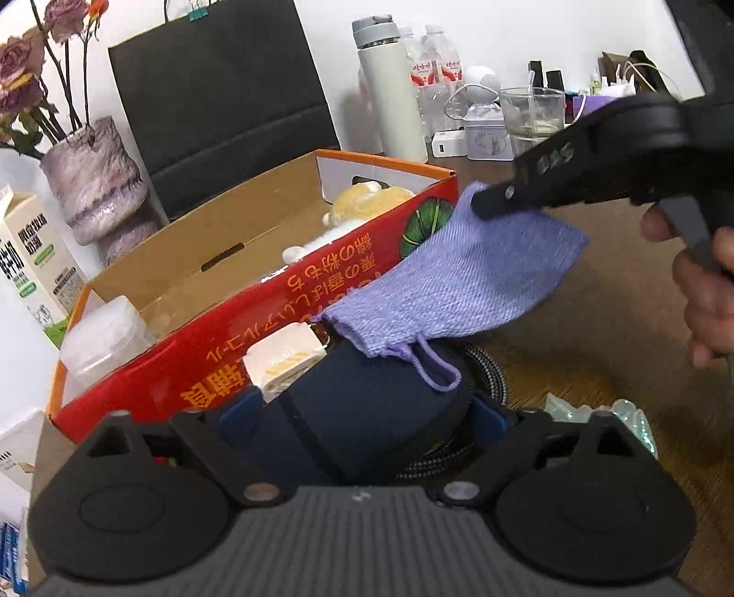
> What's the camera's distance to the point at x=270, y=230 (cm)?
39.4
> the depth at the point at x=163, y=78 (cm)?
29.5
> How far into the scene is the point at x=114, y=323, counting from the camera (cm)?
17.8
